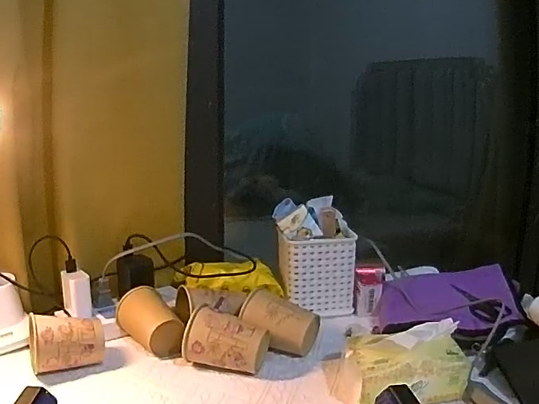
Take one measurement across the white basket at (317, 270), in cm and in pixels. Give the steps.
Physical size ~ 10.4 cm
Edge pixels: (280, 270), (354, 273)
Size in the image = sqrt((354 - 280)**2 + (273 - 270)**2) = 74 px
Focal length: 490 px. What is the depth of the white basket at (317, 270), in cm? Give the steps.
Depth = focal length * physical size / size in the image = 490 * 10.4 / 74 = 68.9 cm
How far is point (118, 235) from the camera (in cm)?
67.4
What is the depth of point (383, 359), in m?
0.460
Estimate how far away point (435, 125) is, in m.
0.965
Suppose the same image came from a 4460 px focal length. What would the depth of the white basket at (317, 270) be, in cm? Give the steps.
Depth = focal length * physical size / size in the image = 4460 * 10.4 / 74 = 626.8 cm
